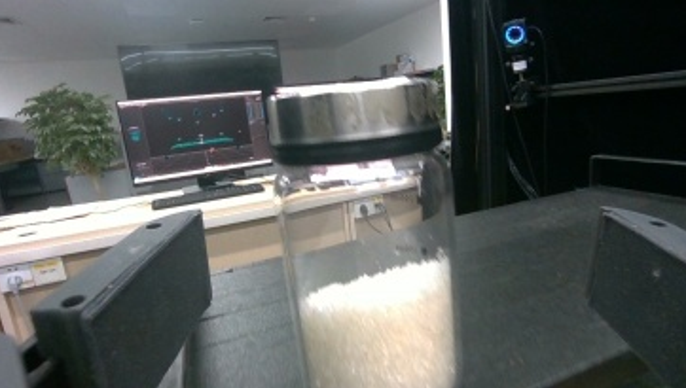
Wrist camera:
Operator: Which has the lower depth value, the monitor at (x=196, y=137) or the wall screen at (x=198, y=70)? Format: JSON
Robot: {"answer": "monitor"}
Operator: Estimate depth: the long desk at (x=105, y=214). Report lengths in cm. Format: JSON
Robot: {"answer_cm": 150.1}
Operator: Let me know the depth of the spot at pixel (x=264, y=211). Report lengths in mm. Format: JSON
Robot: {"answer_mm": 1418}
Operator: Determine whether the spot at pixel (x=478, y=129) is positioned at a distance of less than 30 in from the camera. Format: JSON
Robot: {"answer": false}
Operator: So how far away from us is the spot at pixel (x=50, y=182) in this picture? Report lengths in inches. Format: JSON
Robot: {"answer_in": 170.1}
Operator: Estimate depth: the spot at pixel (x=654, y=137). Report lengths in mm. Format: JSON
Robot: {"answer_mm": 930}
